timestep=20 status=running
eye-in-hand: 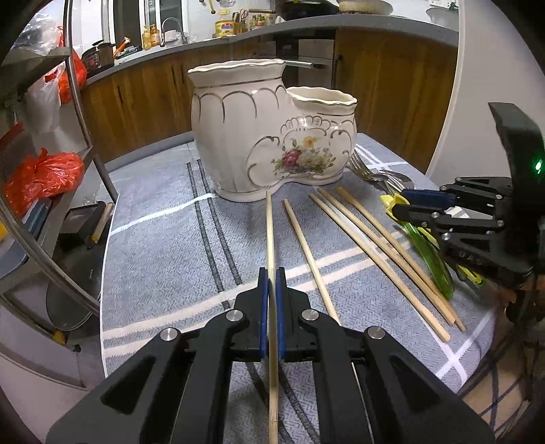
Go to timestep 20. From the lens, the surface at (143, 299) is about 0.13 m away.
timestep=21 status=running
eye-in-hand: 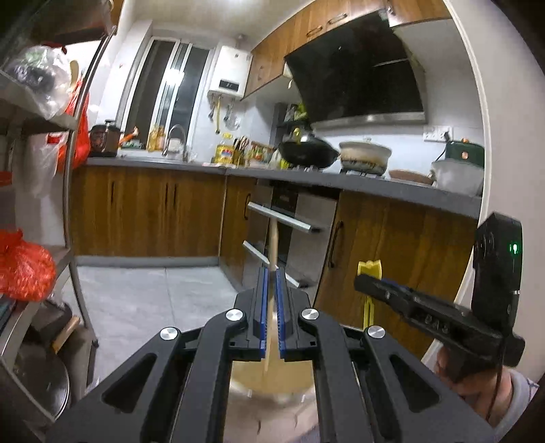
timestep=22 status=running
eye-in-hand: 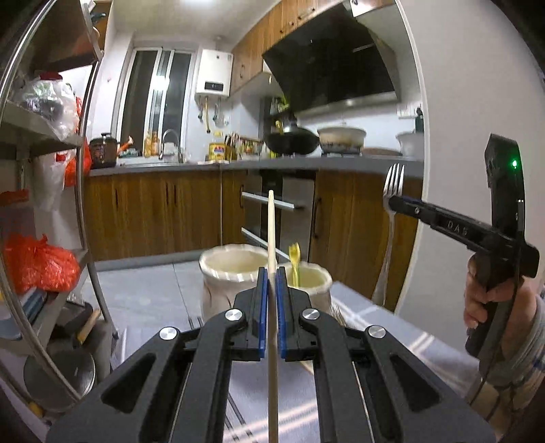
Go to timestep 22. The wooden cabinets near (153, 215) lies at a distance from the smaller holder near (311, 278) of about 1.44 m.
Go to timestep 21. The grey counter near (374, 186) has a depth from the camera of 0.47 m.
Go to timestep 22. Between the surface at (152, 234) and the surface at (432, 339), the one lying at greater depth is the surface at (152, 234).
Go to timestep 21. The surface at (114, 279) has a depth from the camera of 1.08 m.
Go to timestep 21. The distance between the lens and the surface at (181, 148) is 1.68 m.
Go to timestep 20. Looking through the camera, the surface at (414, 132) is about 0.38 m away.
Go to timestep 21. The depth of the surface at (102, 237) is 1.11 m.
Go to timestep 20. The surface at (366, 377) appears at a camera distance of 0.05 m.
